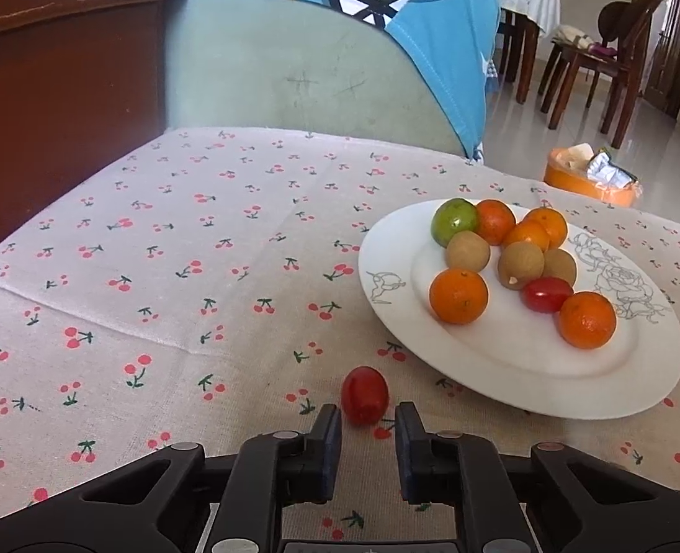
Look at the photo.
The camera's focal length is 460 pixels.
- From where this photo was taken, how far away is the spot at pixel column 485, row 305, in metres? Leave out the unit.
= 0.228
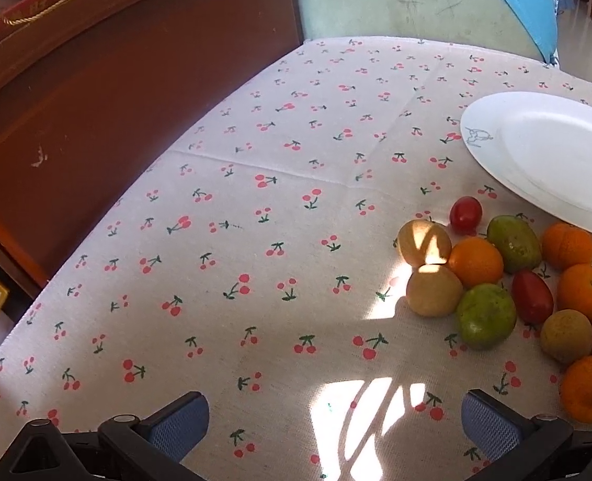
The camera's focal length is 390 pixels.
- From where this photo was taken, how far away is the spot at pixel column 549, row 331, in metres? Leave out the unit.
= 0.154
